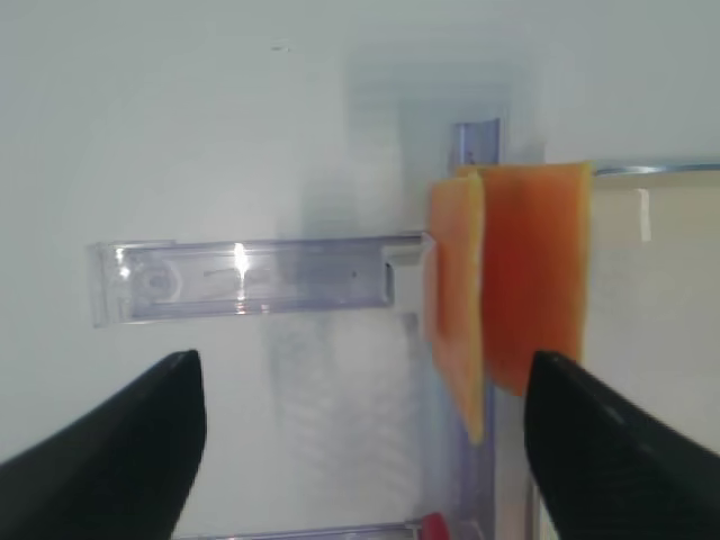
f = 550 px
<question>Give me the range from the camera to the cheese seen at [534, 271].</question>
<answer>7.6 in</answer>
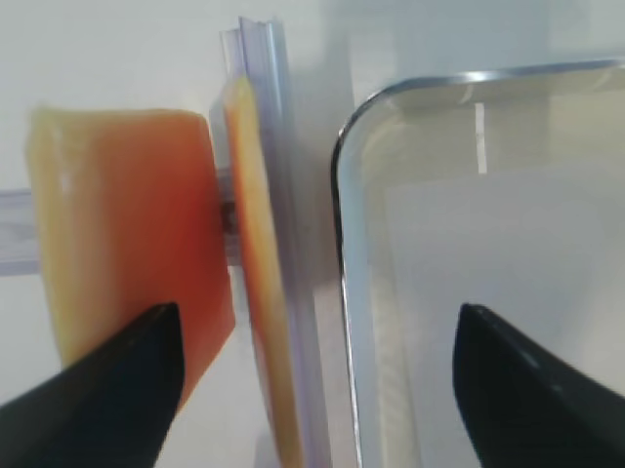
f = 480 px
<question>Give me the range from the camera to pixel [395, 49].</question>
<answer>6.8 in</answer>
